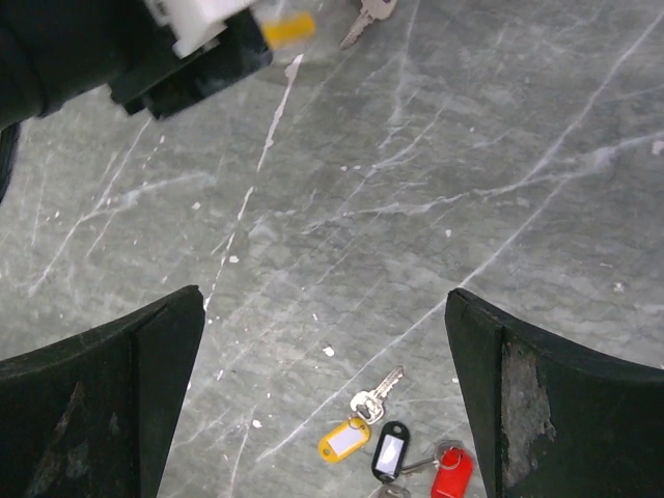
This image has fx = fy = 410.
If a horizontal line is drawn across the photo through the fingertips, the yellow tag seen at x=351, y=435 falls below it.
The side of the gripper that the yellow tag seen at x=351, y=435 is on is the right.
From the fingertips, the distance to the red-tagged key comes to 230 mm.
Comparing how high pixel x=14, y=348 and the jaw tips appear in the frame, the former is lower.
